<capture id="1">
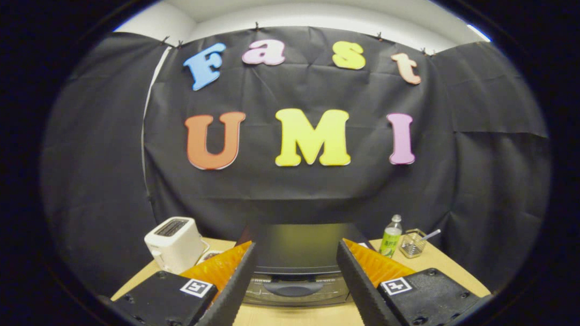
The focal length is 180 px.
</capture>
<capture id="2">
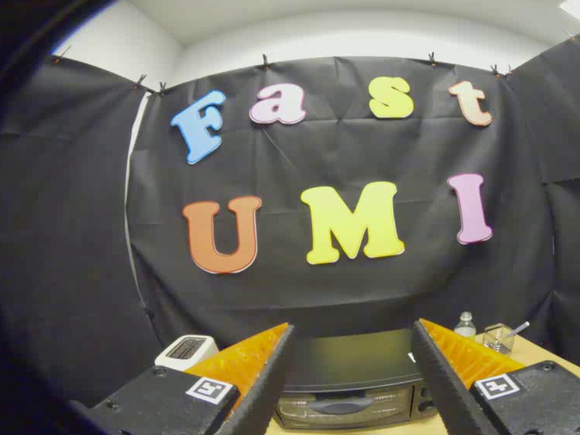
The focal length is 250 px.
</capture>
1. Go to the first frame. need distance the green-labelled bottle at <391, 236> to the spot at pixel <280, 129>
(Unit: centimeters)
65.2 cm
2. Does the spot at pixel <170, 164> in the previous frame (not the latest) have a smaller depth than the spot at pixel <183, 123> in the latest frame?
yes
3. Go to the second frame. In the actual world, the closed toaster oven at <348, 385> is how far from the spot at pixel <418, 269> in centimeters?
57.2 cm
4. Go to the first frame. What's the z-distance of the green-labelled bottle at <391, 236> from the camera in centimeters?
43.2 cm
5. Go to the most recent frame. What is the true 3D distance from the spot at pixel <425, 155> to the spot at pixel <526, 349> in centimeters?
87.2 cm
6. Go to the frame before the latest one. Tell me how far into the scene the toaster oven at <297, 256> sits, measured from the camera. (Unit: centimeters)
30.5 cm
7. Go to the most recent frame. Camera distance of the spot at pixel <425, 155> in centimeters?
83.5 cm
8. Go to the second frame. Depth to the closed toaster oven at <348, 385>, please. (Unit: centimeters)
31.4 cm
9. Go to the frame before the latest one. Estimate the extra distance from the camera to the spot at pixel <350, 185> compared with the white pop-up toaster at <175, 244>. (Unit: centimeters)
37.9 cm
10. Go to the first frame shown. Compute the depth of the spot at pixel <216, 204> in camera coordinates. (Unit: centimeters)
73.3 cm
